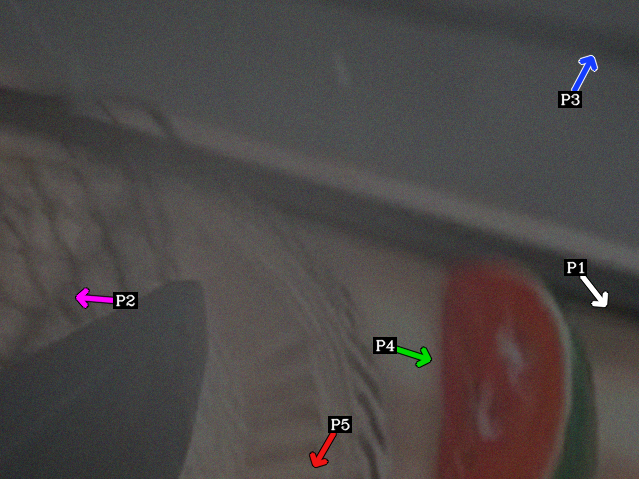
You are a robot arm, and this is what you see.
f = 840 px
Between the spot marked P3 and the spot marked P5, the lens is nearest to the spot marked P5.
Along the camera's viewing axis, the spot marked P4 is thirty-seven centimetres out.
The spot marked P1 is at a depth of thirty-seven centimetres.
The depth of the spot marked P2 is forty-two centimetres.
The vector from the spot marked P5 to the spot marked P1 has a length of fifteen centimetres.
